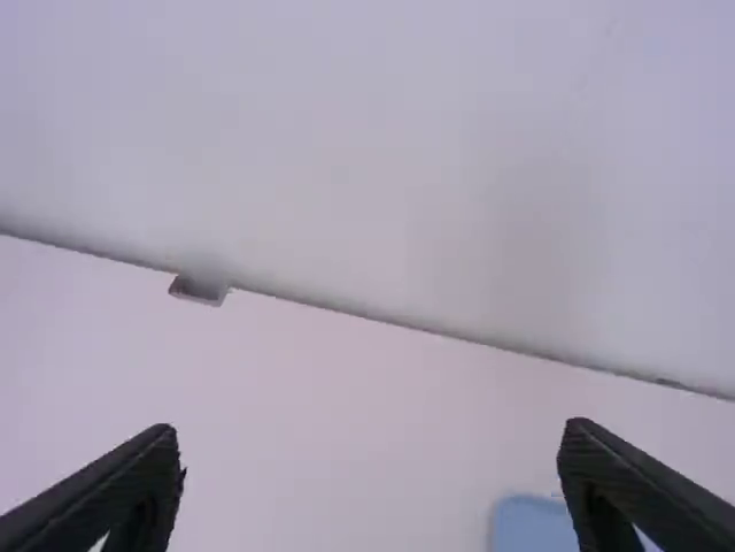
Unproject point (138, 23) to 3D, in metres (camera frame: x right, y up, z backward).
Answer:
(-0.183, 0.204, -0.353)

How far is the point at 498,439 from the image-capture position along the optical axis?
1.507 ft

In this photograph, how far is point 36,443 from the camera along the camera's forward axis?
0.401 meters

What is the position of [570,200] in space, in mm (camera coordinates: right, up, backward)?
(179, 72, -399)

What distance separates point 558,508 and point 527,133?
34.0 cm

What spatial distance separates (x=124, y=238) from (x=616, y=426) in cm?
60.5

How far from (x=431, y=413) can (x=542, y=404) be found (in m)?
0.128

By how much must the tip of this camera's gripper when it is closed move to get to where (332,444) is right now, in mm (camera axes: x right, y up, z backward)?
(-36, -123, -340)

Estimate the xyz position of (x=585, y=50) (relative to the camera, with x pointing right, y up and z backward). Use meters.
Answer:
(0.152, 0.162, -0.313)

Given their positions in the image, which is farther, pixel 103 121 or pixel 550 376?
pixel 550 376

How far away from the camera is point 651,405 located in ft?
1.664

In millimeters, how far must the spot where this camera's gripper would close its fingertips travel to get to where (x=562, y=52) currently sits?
327

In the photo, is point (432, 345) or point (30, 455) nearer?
point (30, 455)

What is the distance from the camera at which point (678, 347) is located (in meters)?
0.503

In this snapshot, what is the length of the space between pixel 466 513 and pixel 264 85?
0.416 metres

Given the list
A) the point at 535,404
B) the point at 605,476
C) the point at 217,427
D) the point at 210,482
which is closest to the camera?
the point at 605,476

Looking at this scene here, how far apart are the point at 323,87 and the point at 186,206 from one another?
0.215 m

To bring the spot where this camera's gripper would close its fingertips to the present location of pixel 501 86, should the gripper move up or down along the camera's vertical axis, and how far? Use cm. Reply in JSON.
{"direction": "up", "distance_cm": 18.3}

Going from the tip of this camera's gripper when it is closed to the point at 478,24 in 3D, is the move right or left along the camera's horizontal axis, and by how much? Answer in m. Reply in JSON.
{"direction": "right", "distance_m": 0.076}

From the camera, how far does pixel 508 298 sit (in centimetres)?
49.5

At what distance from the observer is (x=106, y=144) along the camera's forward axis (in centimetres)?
44.6

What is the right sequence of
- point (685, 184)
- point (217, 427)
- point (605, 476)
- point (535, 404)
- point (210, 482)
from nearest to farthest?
point (605, 476), point (685, 184), point (210, 482), point (217, 427), point (535, 404)

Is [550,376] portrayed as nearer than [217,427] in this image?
No

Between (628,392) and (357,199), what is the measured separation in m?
0.381

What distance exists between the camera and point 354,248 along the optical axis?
0.485 m

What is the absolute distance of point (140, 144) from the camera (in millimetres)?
438

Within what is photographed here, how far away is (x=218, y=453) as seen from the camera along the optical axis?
16.34 inches
